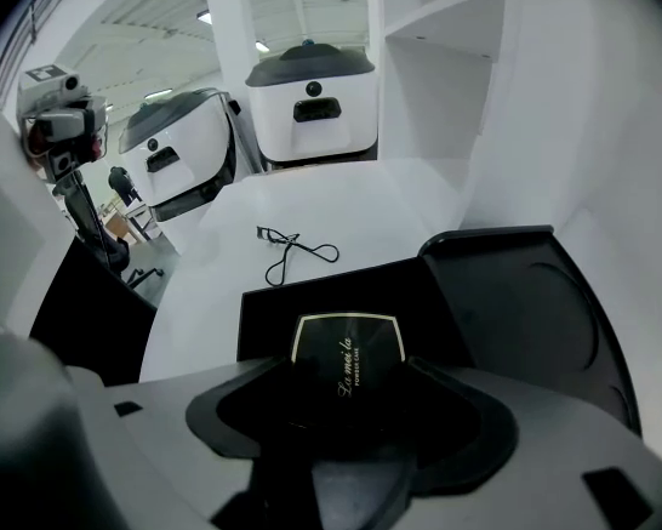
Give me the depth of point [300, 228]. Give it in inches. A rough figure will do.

10 in

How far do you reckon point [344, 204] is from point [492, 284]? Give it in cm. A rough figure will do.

22 cm

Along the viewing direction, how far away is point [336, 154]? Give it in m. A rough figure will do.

0.68 m

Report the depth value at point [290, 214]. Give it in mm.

272 mm

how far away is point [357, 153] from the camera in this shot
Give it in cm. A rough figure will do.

69 cm

